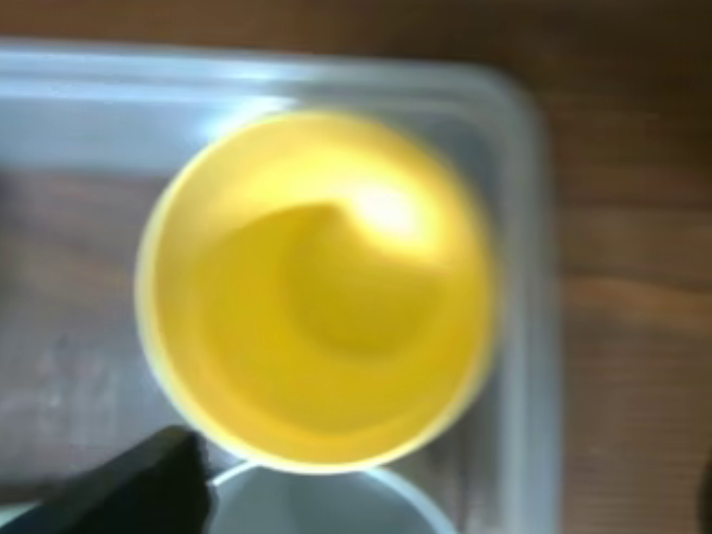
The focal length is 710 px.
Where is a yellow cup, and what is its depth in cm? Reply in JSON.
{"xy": [361, 380], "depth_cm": 17.0}
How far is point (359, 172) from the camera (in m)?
0.16
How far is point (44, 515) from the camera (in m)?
0.07
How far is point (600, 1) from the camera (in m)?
0.27
